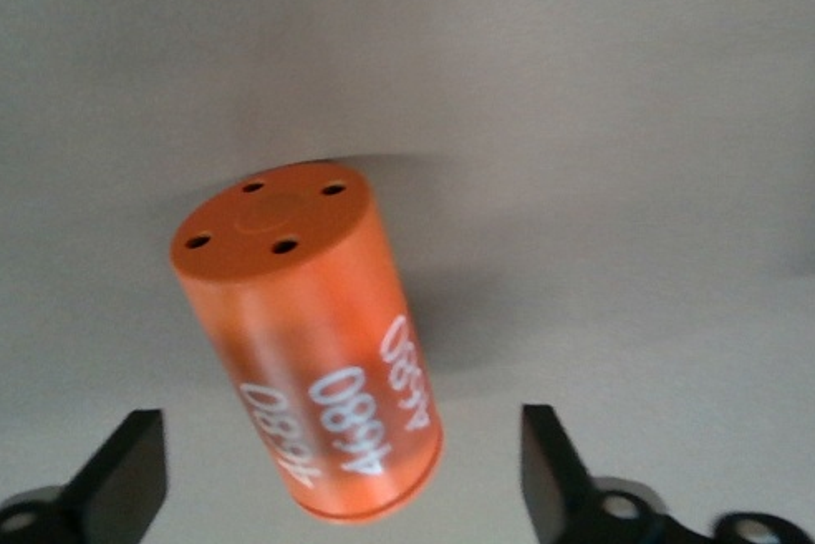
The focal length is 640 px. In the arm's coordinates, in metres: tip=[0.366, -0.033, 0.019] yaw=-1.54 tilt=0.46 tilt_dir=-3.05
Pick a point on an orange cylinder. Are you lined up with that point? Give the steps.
Orange cylinder: pixel (284, 257)
Spot straight below the gripper: (345, 424)
Gap right in the image ≈ -0.008 m
Gap up in the image ≈ 0.060 m
Image right, in the arm's axes = (cos(yaw), sin(yaw)) = (cos(-1.54), sin(-1.54)) = (0.031, -1.000)
Image up, in the arm's axes = (-sin(yaw), cos(yaw)) = (1.000, 0.031)
Move = gap right · image right + gap up · image up = -0.008 · (0.031, -1.000) + 0.060 · (1.000, 0.031) = (0.060, 0.010) m
Goal = tip + move = (0.366, -0.033) + (0.060, 0.010) = (0.426, -0.023) m
Distance to move = √(0.060² + 0.010²) = 0.061 m
Lined up (within 0.02 m)? 0.061 ≥ 0.02, so no
